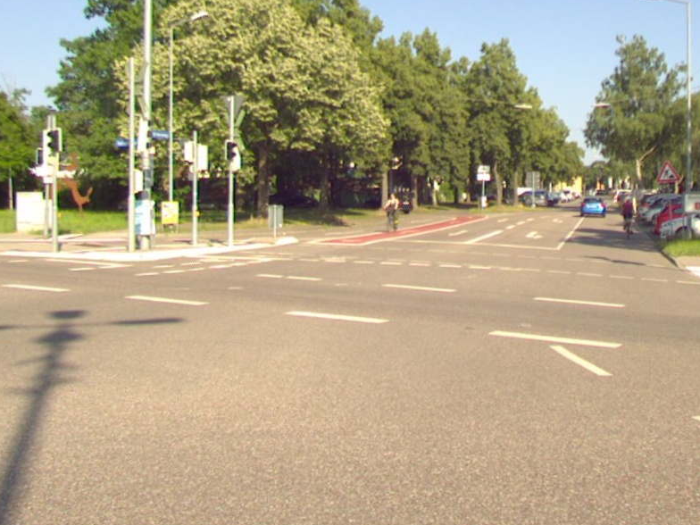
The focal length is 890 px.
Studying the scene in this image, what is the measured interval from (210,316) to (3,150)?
6088 centimetres

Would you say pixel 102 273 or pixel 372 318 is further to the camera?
pixel 102 273

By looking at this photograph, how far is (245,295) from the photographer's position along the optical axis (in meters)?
14.0

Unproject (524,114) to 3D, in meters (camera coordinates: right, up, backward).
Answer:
(14.86, 12.13, -73.94)

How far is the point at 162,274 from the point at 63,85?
50720 mm

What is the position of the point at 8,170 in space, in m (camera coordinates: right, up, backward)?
(-24.50, 6.51, -65.86)

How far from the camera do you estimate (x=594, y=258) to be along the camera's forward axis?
24618mm

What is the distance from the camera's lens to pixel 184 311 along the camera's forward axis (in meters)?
11.8

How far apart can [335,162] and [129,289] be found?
41.6 meters

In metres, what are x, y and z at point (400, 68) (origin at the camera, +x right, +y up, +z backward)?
(3.51, 12.98, -60.32)

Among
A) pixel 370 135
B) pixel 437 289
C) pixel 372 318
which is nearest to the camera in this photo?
pixel 372 318

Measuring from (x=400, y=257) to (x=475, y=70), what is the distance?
55070 mm

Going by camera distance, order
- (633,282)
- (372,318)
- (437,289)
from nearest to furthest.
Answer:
(372,318)
(437,289)
(633,282)

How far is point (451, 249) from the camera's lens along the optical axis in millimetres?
27581

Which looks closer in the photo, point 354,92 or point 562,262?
point 562,262

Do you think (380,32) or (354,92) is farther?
(380,32)

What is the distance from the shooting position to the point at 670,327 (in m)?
10.6

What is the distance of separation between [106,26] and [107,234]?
3555cm

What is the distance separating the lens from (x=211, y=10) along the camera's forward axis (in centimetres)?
3996

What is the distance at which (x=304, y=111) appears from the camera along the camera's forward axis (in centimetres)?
4037

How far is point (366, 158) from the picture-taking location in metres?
44.3

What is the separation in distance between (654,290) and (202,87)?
31.1 meters

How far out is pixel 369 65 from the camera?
50.9 metres
